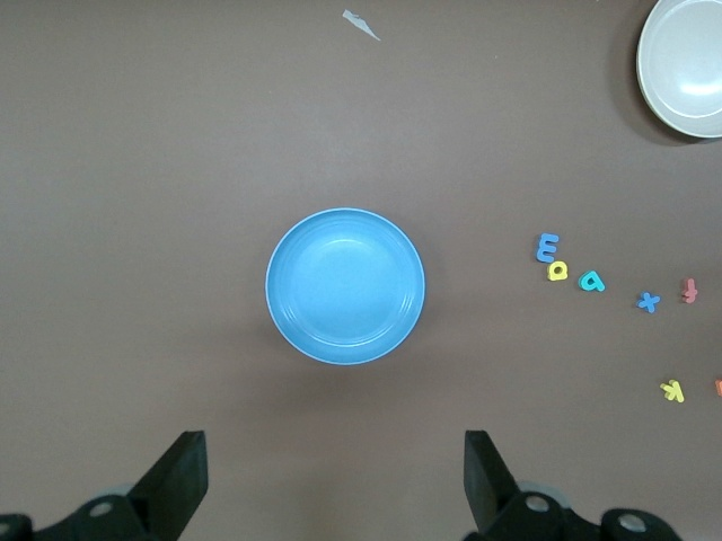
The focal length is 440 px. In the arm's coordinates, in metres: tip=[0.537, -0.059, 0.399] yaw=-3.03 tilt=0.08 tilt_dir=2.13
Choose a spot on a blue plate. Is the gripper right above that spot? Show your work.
Blue plate: pixel (344, 276)
Where the gripper would land: (345, 274)
Error right in the picture ≈ -0.001 m
Error up in the picture ≈ -0.003 m
Picture right, in the arm's axes = (cos(yaw), sin(yaw)) = (cos(-3.03), sin(-3.03)) = (-0.994, -0.111)
Picture up, in the arm's axes = (-sin(yaw), cos(yaw)) = (0.111, -0.994)
Move = error right * picture right + error up * picture up = -0.001 * (-0.994, -0.111) + (-0.003) * (0.111, -0.994) = (0.001, 0.003) m
Target = tip + move = (0.537, -0.059) + (0.001, 0.003) = (0.538, -0.056) m
Distance to move = sqrt(0.001^2 + 0.003^2) = 0.003 m
Lined up (within 0.02 m)? 0.003 < 0.02, so yes
